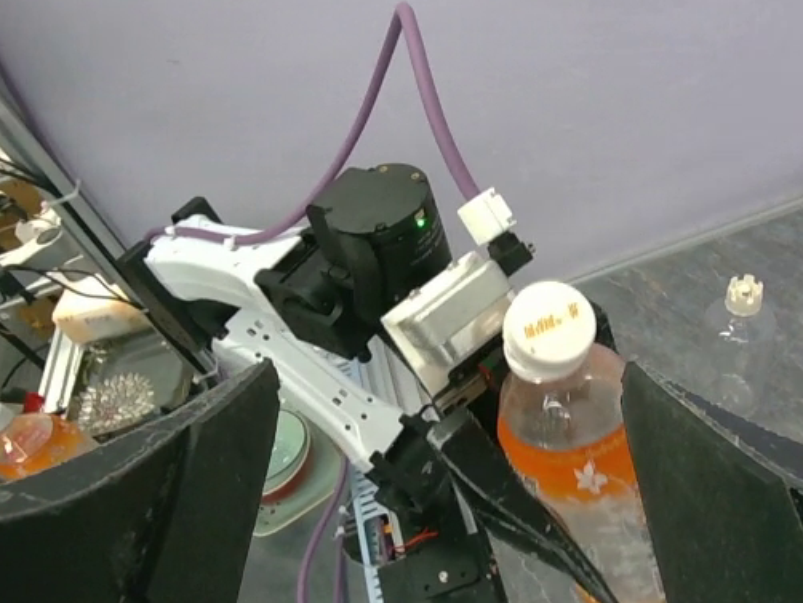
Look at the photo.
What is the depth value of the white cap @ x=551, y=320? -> 20.5 cm.
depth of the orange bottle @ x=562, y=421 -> 22.0 cm.
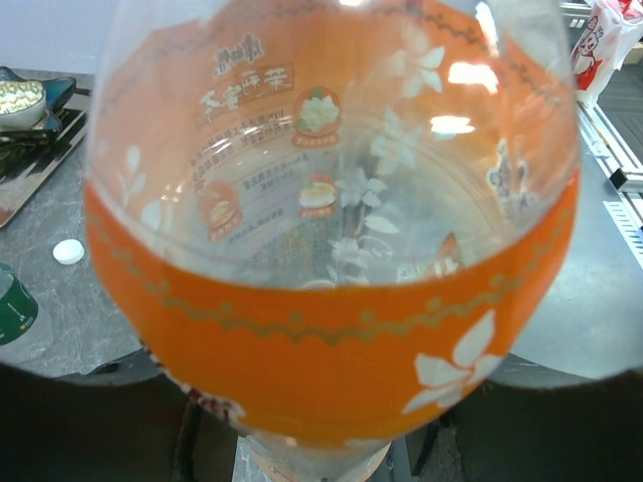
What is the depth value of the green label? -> 36.5 cm.
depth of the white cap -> 49.6 cm.
